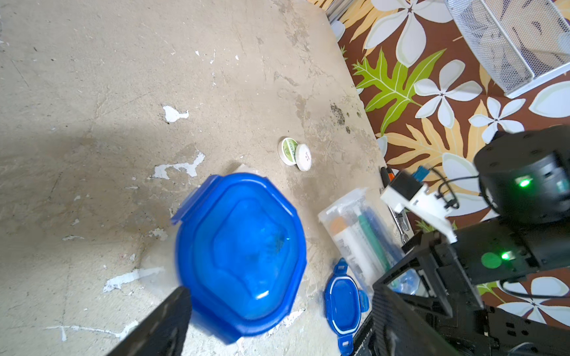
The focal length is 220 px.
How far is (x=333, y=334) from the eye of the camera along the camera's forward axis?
341 mm

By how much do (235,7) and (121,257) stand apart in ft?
1.406

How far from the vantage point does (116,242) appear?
20.8 centimetres

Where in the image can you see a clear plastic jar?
[358, 232]

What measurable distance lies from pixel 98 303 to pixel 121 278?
21mm

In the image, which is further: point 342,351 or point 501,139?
point 342,351

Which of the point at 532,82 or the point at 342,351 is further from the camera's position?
the point at 532,82

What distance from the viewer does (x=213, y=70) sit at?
33.7 centimetres

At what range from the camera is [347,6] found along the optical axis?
0.696 meters

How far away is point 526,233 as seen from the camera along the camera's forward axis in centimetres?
21.2

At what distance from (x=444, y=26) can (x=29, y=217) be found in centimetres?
80.3

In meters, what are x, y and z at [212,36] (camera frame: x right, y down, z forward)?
(-0.118, -0.215, 0.356)

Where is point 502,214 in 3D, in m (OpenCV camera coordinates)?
(0.217, 0.034, 0.221)

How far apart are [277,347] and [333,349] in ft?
0.348

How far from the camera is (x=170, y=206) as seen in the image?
24.6 cm

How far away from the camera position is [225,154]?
0.309m

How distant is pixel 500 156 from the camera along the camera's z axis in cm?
20.7

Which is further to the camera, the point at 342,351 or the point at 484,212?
the point at 484,212
